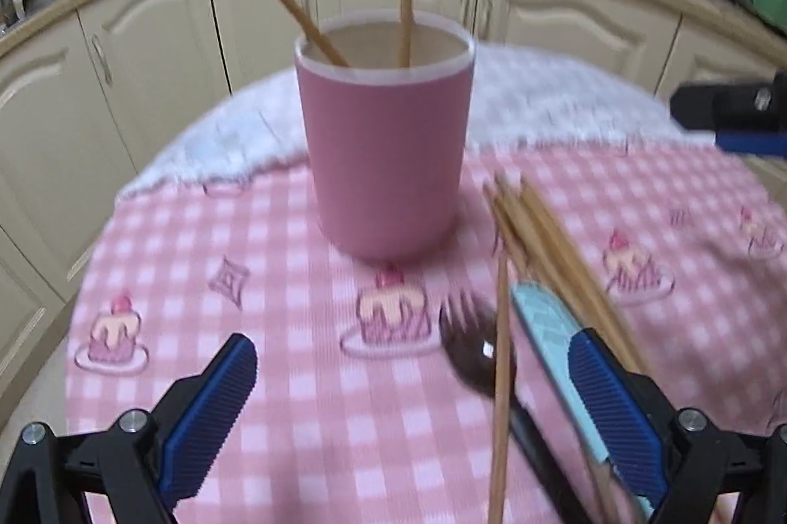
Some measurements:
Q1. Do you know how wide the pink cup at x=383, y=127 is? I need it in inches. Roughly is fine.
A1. 3 inches.

